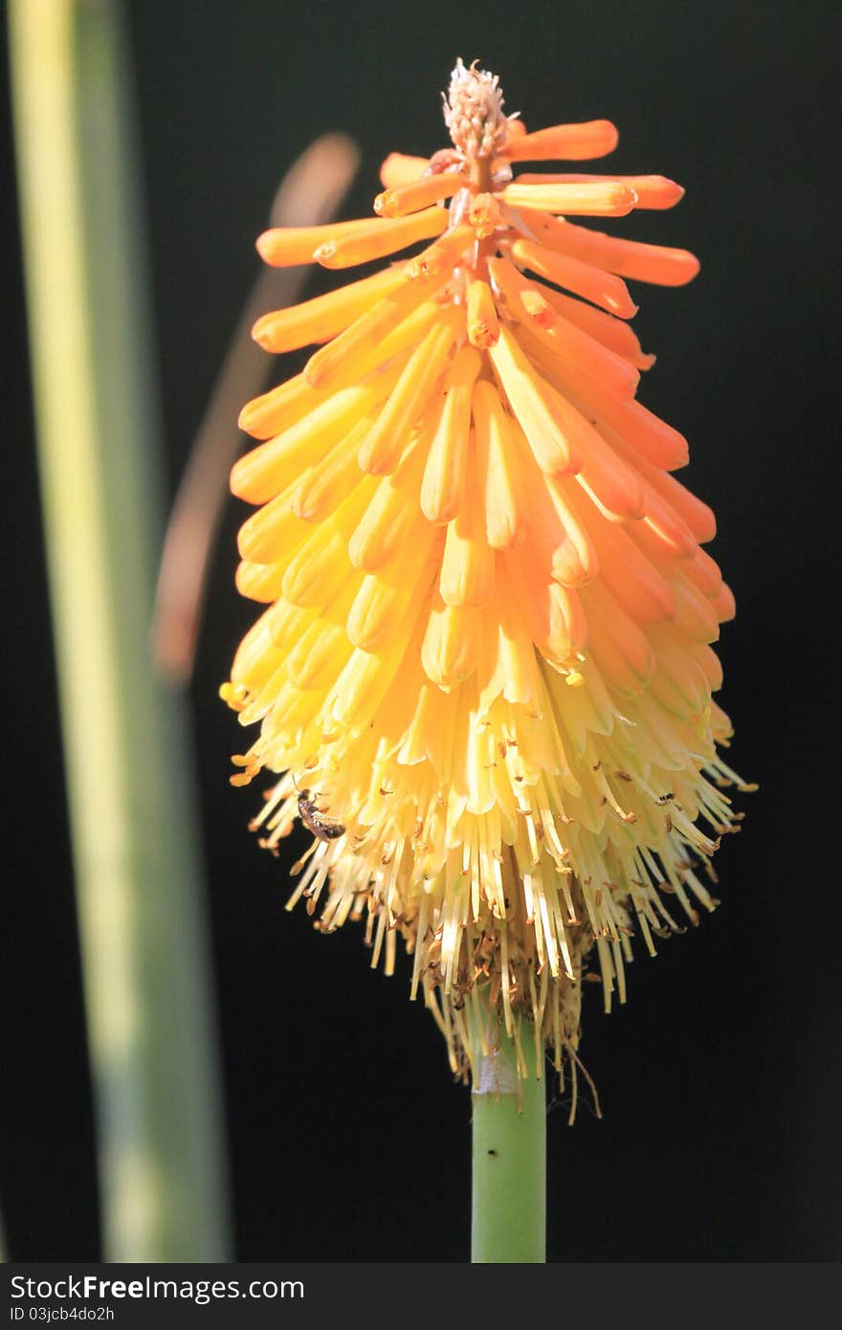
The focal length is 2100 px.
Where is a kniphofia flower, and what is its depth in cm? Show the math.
Pixel: (486, 588)
Edge pixels: (462, 69), (525, 1059)
Apparent span = √((525 − 462)² + (1059 − 69)²) = 992 px
True span ≈ 12.4 cm
Depth = focal length × true span / apparent span = 2100 × 12.4 / 992 = 26.2 cm
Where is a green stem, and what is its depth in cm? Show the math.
Pixel: (508, 1163)
Edge pixels: (503, 1030), (511, 1262)
Apparent span = √((511 − 503)² + (1262 − 1030)²) = 232 px
True span ≈ 2.8 cm
Depth = focal length × true span / apparent span = 2100 × 2.8 / 232 = 25.3 cm
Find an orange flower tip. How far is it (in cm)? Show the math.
Pixel: (565, 143)
Edge pixels: (503, 150), (619, 135)
Apparent span = √((619 − 503)² + (150 − 135)²) = 117 px
True span ≈ 1.5 cm
Depth = focal length × true span / apparent span = 2100 × 1.5 / 117 = 26.9 cm
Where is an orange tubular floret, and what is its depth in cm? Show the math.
Pixel: (614, 252)
Edge pixels: (523, 220), (695, 276)
Apparent span = √((695 − 523)² + (276 − 220)²) = 181 px
True span ≈ 2.2 cm
Depth = focal length × true span / apparent span = 2100 × 2.2 / 181 = 25.5 cm
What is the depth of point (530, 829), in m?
0.26
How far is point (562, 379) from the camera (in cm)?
26.8
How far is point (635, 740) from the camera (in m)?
0.26
